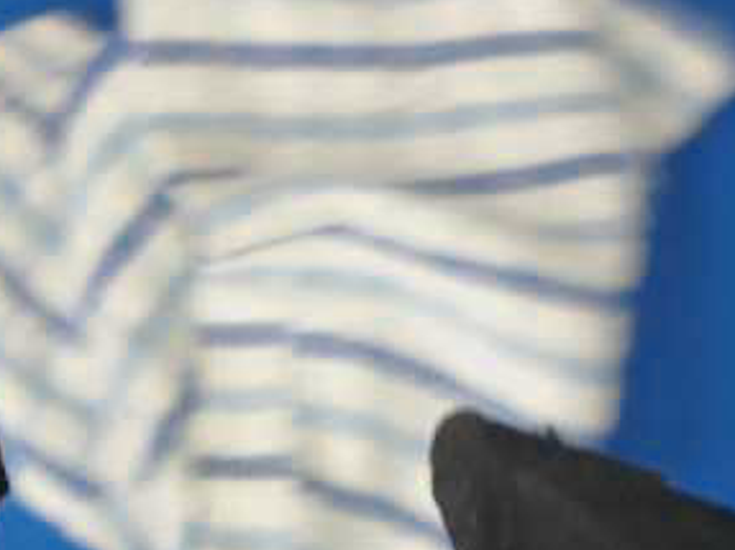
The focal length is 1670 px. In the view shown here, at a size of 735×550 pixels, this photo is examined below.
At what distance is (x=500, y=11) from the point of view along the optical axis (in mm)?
340

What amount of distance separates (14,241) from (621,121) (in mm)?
125

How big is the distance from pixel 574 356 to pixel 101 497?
9.7 cm

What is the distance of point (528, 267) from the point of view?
332 millimetres

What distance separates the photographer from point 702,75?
36.7cm

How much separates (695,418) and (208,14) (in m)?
0.133

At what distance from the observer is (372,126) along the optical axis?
332 millimetres

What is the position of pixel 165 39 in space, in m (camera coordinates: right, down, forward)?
(-0.040, -0.046, 0.328)

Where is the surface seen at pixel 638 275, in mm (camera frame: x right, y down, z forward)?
(57, 0, 362)

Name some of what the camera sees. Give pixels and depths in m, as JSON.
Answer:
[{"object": "towel", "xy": [339, 234], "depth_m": 0.329}]

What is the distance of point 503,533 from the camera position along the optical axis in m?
0.132

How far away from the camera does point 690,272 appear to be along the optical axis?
14.33 inches

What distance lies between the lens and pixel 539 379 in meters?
0.328

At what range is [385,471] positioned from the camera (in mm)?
332
